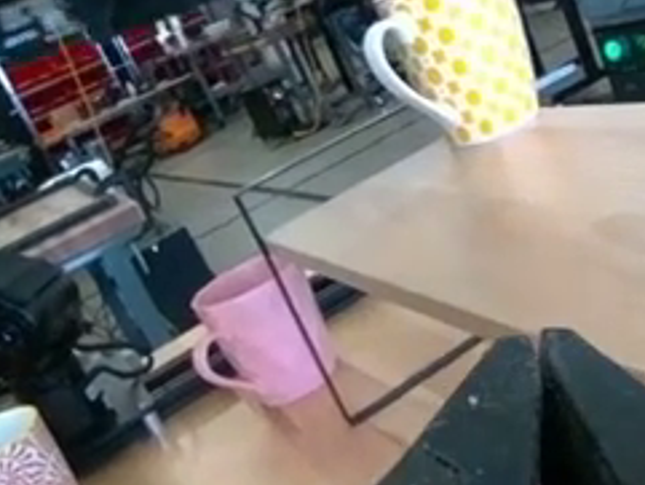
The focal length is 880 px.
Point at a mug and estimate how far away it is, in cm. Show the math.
Position in the image: (453, 14)
Endpoints: (383, 84), (522, 34)
Apparent span = √((522 − 383)² + (84 − 34)²) = 148 px
Real span ≈ 9.2 cm
Distance from the camera = focal length × real span / apparent span = 880 × 9.2 / 148 = 54.7 cm
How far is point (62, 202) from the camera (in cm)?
222.2
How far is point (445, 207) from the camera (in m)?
0.453
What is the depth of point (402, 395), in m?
0.612
